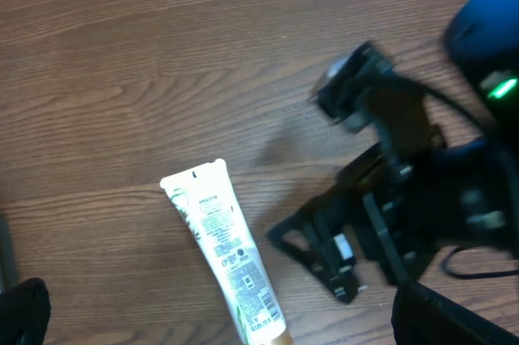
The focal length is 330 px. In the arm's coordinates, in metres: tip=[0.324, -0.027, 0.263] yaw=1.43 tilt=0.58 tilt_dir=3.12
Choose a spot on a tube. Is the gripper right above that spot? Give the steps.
Tube: at (198, 189)
Spot straight below the gripper: (234, 243)
Error right in the image ≈ -0.038 m
Error up in the image ≈ 0.055 m
Image right, in the arm's axes = (cos(yaw), sin(yaw)) = (cos(1.43), sin(1.43)) = (0.140, 0.990)
Image up, in the arm's axes = (-sin(yaw), cos(yaw)) = (-0.990, 0.140)
Move = error right × image right + error up × image up = -0.038 × (0.140, 0.990) + 0.055 × (-0.990, 0.140) = (-0.060, -0.030) m
Target = tip + move = (0.324, -0.027) + (-0.060, -0.030) = (0.264, -0.057) m
Distance to move = √((-0.060)² + (-0.030)²) = 0.067 m
Lined up (within 0.02 m)? 0.067 ≥ 0.02, so no
